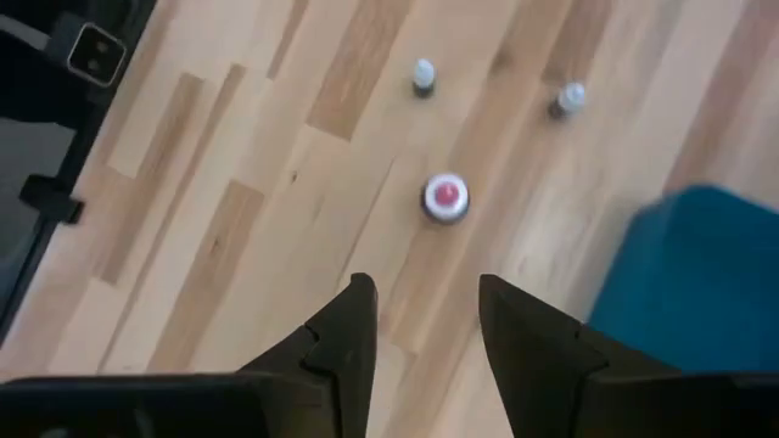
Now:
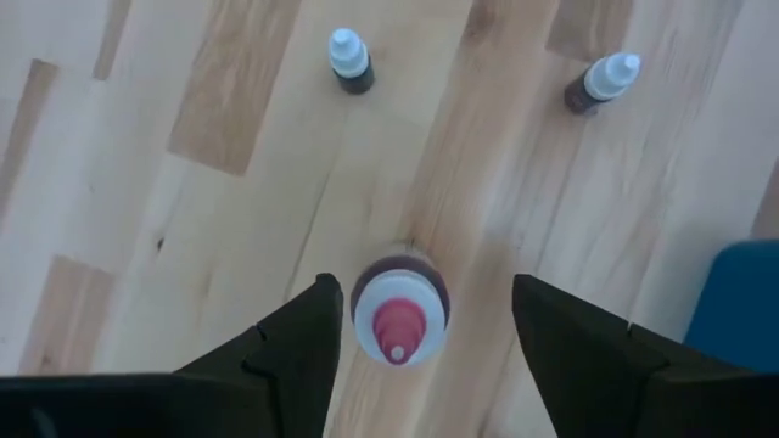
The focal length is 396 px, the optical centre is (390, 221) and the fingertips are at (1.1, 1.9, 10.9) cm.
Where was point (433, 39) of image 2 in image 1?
[472, 70]
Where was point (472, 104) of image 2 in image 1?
[492, 110]
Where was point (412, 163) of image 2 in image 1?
[451, 143]
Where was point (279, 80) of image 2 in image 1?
[377, 87]
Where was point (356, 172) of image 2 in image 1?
[417, 146]
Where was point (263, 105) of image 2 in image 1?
[365, 102]
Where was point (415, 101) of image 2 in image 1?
[458, 106]
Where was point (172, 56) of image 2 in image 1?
[314, 69]
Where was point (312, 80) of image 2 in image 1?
[397, 89]
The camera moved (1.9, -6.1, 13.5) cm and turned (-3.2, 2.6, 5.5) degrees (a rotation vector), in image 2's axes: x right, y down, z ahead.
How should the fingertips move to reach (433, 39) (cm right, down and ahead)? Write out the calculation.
Match in image 1: (472, 70)
Lens distortion: small
Without the rotation = (472, 70) rotated by (3.2, -2.6, -5.5) degrees = (439, 39)
Parallax in x = 439 - 433 = 6 px, too small to triangulate
Estimated depth ≈ 20.9 cm
Right of the camera = (x - centre x) · depth / focal length = (433 - 390) · 20.9 / 396 = 2.3 cm
Down from the camera = (y - centre y) · depth / focal length = (39 - 221) · 20.9 / 396 = -9.6 cm
From the fingertips = (right, down, depth) - fingertips = (2.3, -9.6, 20.9) - (1.1, 1.9, 10.9) = (1.2, -11.5, 10.0) cm
If I closed now, would that point be between the fingertips? no
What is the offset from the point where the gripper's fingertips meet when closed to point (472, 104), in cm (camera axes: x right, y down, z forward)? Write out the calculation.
Match in image 1: (492, 110)
Lens distortion: small, but the shift is too small to rely on once the turn is undone
Estimated depth ≈ 20.9 cm
Right of the camera = (x - centre x) · depth / focal length = (472 - 390) · 20.9 / 396 = 4.3 cm
Down from the camera = (y - centre y) · depth / focal length = (104 - 221) · 20.9 / 396 = -6.2 cm
From the fingertips = (right, down, depth) - fingertips = (4.3, -6.2, 20.9) - (1.1, 1.9, 10.9) = (3.2, -8.1, 10.0) cm
If I closed now, would that point be between the fingertips? no
